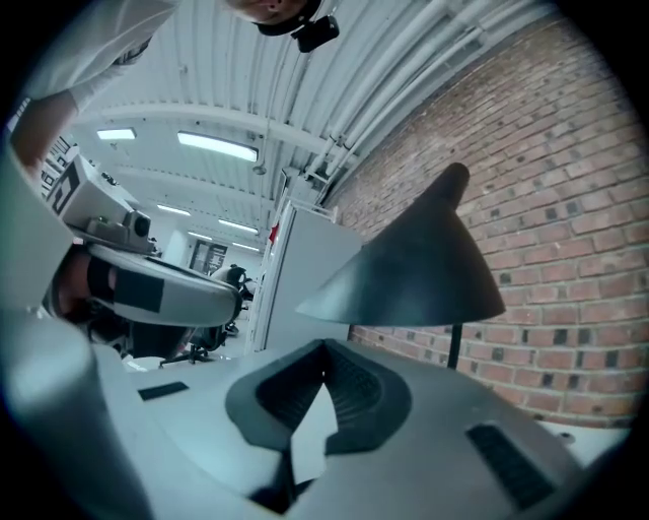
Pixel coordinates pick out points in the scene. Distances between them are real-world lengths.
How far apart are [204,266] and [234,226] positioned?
7.226 feet

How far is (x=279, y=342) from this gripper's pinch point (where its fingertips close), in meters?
0.764

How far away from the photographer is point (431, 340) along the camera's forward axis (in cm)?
50.0

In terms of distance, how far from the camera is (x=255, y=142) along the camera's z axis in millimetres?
1815

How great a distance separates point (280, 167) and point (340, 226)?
206.6cm

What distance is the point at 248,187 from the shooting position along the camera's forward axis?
2925 mm

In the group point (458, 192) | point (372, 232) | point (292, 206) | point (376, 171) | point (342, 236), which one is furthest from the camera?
point (376, 171)

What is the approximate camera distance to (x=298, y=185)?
2211mm

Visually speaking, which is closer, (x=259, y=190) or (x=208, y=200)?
(x=259, y=190)

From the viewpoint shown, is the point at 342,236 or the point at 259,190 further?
the point at 259,190

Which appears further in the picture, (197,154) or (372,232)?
(197,154)

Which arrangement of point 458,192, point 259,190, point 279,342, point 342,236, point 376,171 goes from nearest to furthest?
1. point 458,192
2. point 279,342
3. point 342,236
4. point 376,171
5. point 259,190

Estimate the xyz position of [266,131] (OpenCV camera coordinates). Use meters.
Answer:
(-0.696, -1.517, 1.437)

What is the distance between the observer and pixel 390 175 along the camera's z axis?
1012mm

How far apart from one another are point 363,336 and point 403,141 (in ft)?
4.698

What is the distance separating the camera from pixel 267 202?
3.341 m

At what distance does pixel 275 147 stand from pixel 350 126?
45.33 inches

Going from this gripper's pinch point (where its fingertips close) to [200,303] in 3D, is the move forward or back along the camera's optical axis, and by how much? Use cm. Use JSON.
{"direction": "back", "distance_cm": 3.8}

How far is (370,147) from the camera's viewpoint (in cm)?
142.8

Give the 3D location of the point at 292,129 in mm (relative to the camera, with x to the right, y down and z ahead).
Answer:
(-405, -1615, 1545)

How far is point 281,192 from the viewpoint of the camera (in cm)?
248.5

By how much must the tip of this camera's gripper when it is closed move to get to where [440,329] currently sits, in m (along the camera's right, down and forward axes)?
(0.450, 0.213, 0.376)

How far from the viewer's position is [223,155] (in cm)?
205.6

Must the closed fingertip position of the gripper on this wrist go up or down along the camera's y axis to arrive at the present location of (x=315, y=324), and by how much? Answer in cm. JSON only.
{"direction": "down", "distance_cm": 30.8}

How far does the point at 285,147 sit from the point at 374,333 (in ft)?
8.091

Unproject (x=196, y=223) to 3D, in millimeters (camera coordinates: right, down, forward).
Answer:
(-4278, -1209, 4161)

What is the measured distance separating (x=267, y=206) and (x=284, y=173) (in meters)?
1.623
